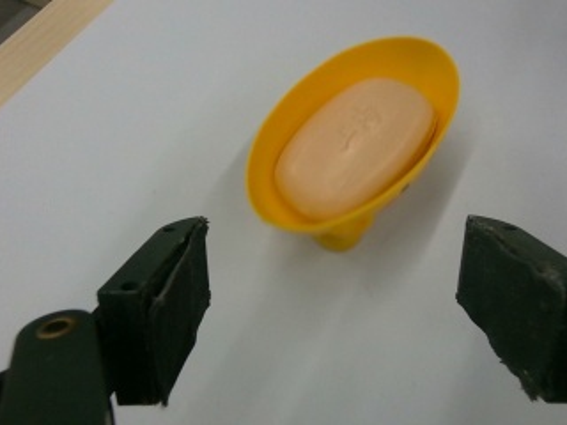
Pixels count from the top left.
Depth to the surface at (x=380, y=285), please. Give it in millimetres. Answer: Around 209 mm.
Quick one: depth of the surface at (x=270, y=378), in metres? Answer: Estimated at 0.195 m.
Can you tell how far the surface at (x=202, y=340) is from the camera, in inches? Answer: Approximately 8.2 in.
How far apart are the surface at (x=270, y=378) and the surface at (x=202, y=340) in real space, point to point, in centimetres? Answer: Around 4.1 cm, point to point.
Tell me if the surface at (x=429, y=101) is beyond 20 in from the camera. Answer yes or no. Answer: no
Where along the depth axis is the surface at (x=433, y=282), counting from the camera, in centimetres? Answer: Roughly 20.6 cm.
